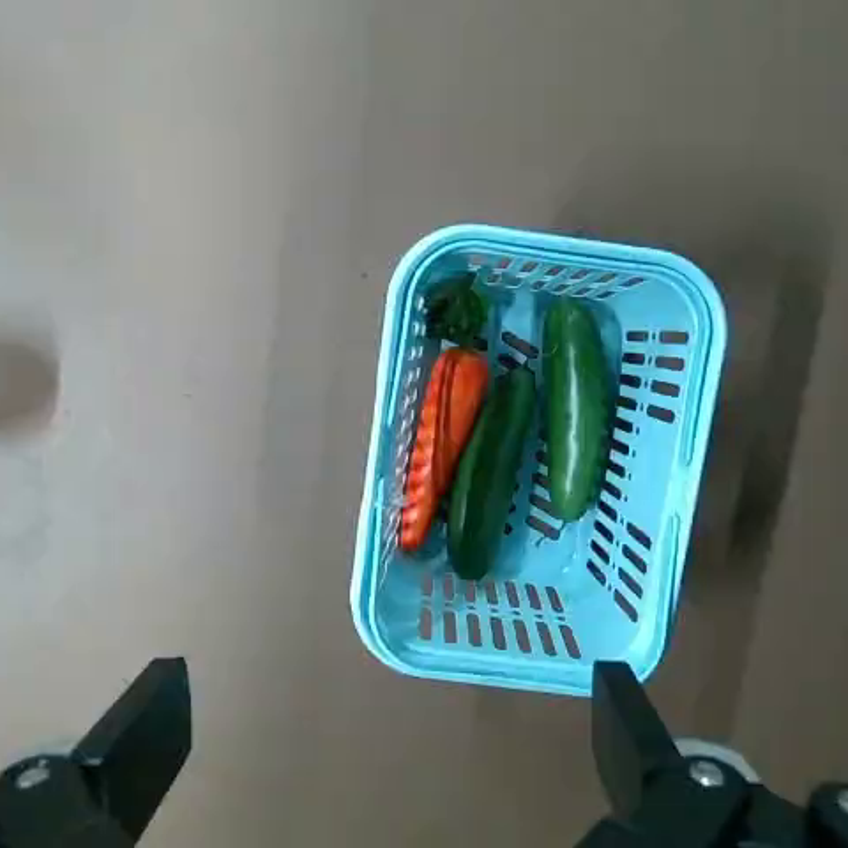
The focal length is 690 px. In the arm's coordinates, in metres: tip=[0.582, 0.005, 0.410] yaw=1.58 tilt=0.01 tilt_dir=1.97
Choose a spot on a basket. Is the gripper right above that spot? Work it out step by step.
Basket: pixel (578, 592)
Spot straight below the gripper: (421, 443)
Gap right in the image ≈ 0.122 m
Gap up in the image ≈ -0.118 m
Image right, in the arm's axes = (cos(yaw), sin(yaw)) = (cos(1.58), sin(1.58)) = (-0.009, 1.000)
Image up, in the arm's axes = (-sin(yaw), cos(yaw)) = (-1.000, -0.009)
Move = gap right * image right + gap up * image up = 0.122 * (-0.009, 1.000) + (-0.118) * (-1.000, -0.009) = (0.117, 0.123) m
Target = tip + move = (0.582, 0.005) + (0.117, 0.123) = (0.699, 0.128) m
Distance to move = sqrt(0.117^2 + 0.123^2) = 0.170 m
Lined up (within 0.02 m)? 0.170 >= 0.02, so no
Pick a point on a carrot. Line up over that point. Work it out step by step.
Carrot: pixel (456, 384)
Spot straight below the gripper: (421, 443)
Gap right in the image ≈ 0.026 m
Gap up in the image ≈ 0.046 m
Image right, in the arm's axes = (cos(yaw), sin(yaw)) = (cos(1.58), sin(1.58)) = (-0.009, 1.000)
Image up, in the arm's axes = (-sin(yaw), cos(yaw)) = (-1.000, -0.009)
Move = gap right * image right + gap up * image up = 0.026 * (-0.009, 1.000) + 0.046 * (-1.000, -0.009) = (-0.046, 0.026) m
Target = tip + move = (0.582, 0.005) + (-0.046, 0.026) = (0.536, 0.031) m
Distance to move = sqrt((-0.046)^2 + 0.026^2) = 0.053 m
Lined up before the move (within 0.02 m)? 0.053 >= 0.02, so no
